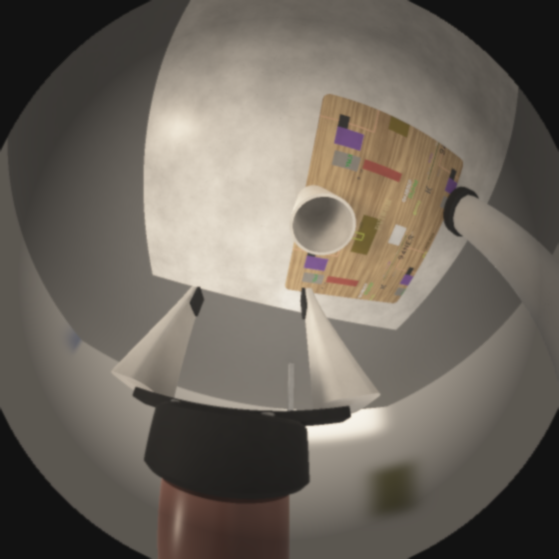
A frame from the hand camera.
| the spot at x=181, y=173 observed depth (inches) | 8.6 |
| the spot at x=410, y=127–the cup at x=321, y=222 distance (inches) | 7.7 |
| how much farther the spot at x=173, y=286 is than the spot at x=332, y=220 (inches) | 47.1 |
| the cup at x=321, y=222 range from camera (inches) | 9.3 |
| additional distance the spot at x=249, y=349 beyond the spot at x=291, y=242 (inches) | 65.3 |
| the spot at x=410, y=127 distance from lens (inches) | 6.1 |
